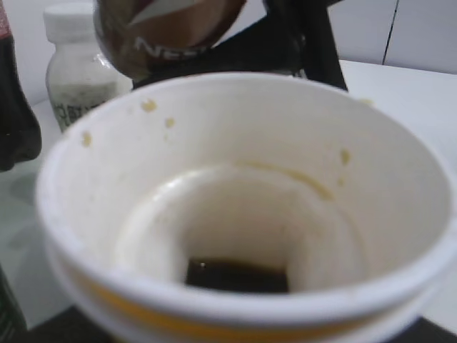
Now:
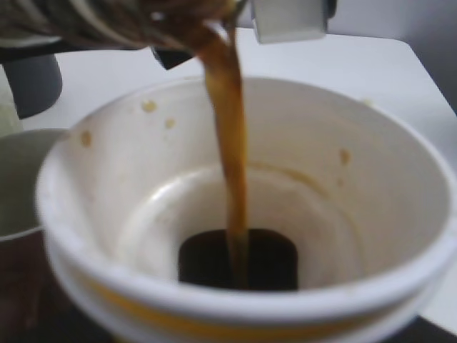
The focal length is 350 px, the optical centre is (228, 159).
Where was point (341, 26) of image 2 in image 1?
[439, 63]
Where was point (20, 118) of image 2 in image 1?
hidden
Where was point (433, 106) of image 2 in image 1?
out of view
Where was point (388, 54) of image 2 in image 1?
out of view
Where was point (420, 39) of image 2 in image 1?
out of view
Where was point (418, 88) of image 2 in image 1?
out of view
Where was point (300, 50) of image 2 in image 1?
[393, 84]
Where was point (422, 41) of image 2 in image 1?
out of view
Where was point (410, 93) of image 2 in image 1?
out of view
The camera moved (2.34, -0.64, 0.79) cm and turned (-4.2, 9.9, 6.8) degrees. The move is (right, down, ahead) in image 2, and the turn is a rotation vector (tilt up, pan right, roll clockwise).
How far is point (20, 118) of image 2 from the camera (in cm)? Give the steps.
Match in image 1: hidden, so can't triangulate
Estimated depth ≈ 34.2 cm
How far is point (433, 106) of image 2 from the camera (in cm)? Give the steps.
Match in image 1: out of view, so can't triangulate
Estimated depth ≈ 40.5 cm
